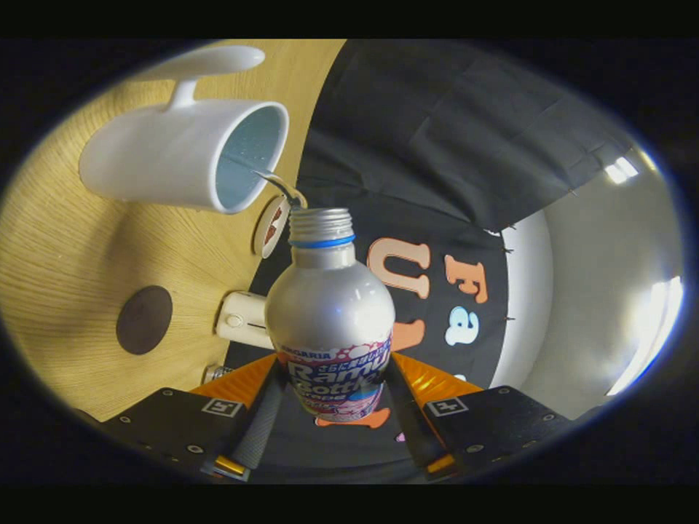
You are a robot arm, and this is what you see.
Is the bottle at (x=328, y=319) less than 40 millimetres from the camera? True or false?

False.

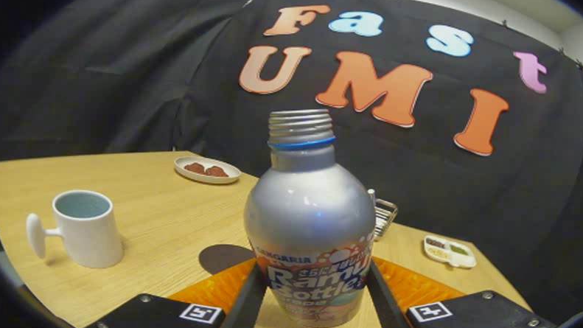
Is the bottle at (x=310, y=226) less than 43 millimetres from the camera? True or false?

False.

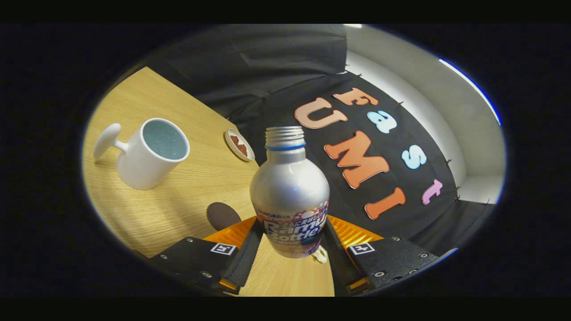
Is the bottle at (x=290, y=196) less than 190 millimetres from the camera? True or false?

True.

